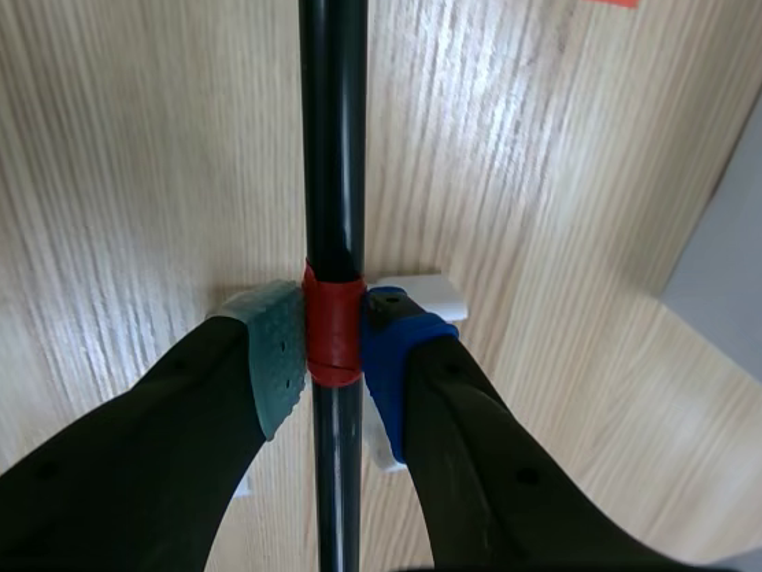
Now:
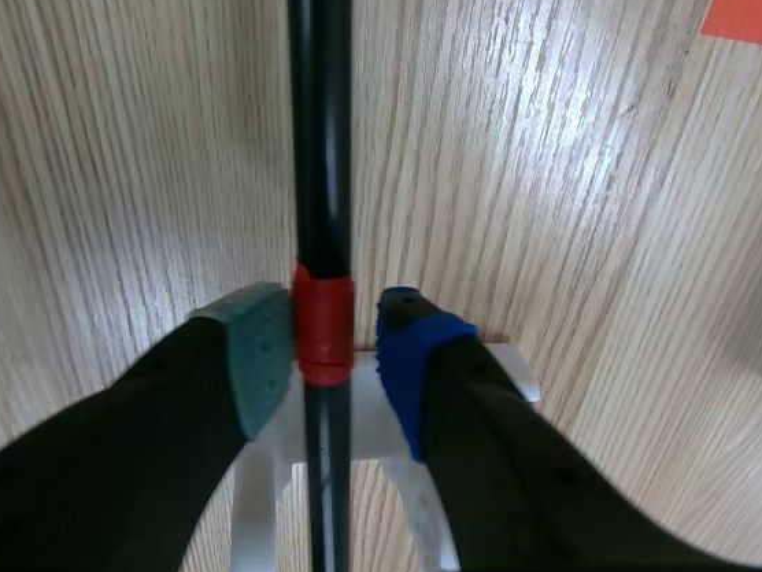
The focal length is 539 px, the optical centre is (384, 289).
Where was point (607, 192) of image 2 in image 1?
[515, 136]
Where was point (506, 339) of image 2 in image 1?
[438, 270]
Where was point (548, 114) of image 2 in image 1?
[462, 67]
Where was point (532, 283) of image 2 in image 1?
[456, 219]
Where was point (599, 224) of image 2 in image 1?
[510, 164]
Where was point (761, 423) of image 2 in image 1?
[656, 340]
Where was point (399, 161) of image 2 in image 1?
hidden
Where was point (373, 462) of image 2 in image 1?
hidden
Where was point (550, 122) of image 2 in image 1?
[463, 74]
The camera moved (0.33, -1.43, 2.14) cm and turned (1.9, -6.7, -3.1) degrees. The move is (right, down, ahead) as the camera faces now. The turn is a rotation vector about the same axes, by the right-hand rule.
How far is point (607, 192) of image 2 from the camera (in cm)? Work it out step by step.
Match in image 1: (515, 136)
Lens distortion: small
With the camera's turn undone = (515, 136) rotated by (-1.9, 6.7, 3.1) degrees = (590, 159)
Shift in y = 159 - 192 = -33 px
Pixels from centre = 159 - 289 = -130 px
Depth = (focal length * move down - pixels from centre * move ahead) / shift = (539 * (-1.43) - (-130) * 2.14) / (-33) = (-770.77 - (-278.2)) / (-33) = -492.57 / (-33) = 14.9 cm
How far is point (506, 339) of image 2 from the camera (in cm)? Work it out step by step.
Match in image 1: (438, 270)
Lens distortion: small
With the camera's turn undone = (438, 270) rotated by (-1.9, 6.7, 3.1) degrees = (503, 292)
Shift in y = 292 - 339 = -47 px
Pixels from centre = 292 - 289 = 3 px
Depth = (focal length * move down - pixels from centre * move ahead) / shift = (539 * (-1.43) - 3 * 2.14) / (-47) = (-770.77 - 6.42) / (-47) = -777.19 / (-47) = 16.5 cm
